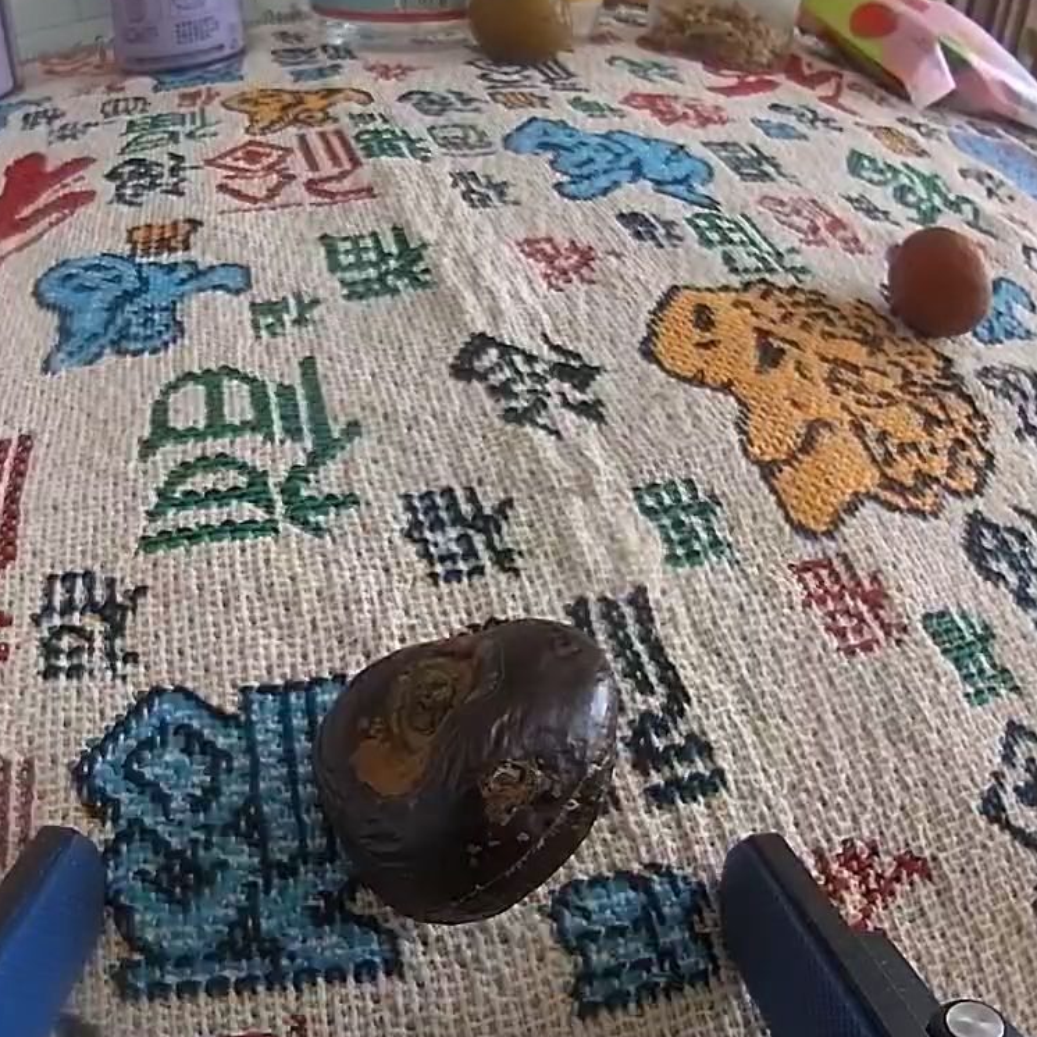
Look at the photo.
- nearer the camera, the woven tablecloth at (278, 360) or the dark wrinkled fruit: the dark wrinkled fruit
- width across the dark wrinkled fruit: 1.5 in
